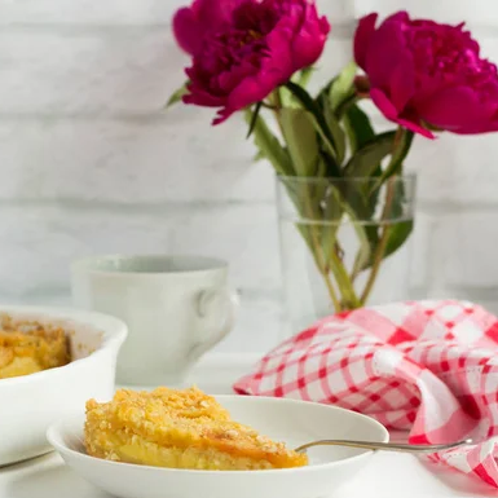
How far should the jaws open to grab the glass vase near (343,243)?
11.6 cm
What width must the gripper clear to close on the white ceramic cup near (159,309)?
11.3 cm
Hey, which is nearer the camera, the white ceramic dish near (236,481) or the glass vase near (343,243)?
The white ceramic dish is nearer the lens.
What's the as-the-crow-flies distance from the silver spoon near (386,445) to the white ceramic cup near (159,309)?
Somewhere around 29.0 cm.
